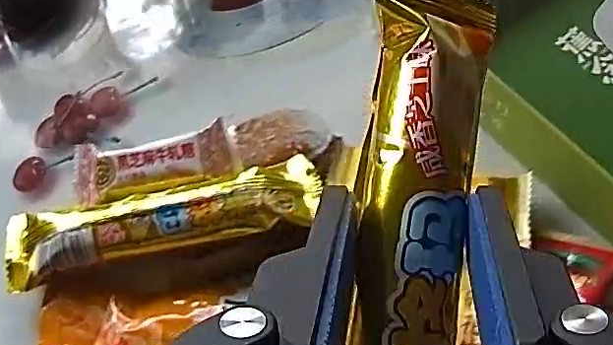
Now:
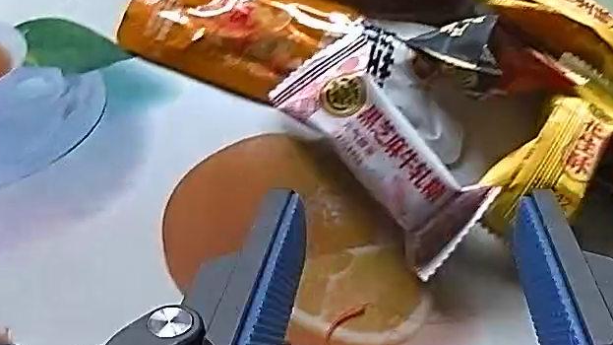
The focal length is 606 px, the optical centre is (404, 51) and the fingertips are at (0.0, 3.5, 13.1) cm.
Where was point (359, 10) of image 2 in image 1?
[219, 288]
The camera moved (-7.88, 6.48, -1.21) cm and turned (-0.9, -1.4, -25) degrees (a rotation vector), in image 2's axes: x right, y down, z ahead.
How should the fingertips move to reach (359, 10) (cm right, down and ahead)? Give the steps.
Match in image 1: (219, 288)
Lens distortion: too large to triangulate
Estimated depth ~ 22.5 cm
Right of the camera = (x - centre x) * depth / focal length = (359 - 404) * 22.5 / 606 = -1.7 cm
Down from the camera = (y - centre y) * depth / focal length = (10 - 51) * 22.5 / 606 = -1.5 cm
Offset = (right, down, depth) - fingertips = (-1.7, -1.5, 22.5) - (0.0, 3.5, 13.1) = (-1.7, -5.0, 9.4) cm
Would closing now pinch that exact spot? no
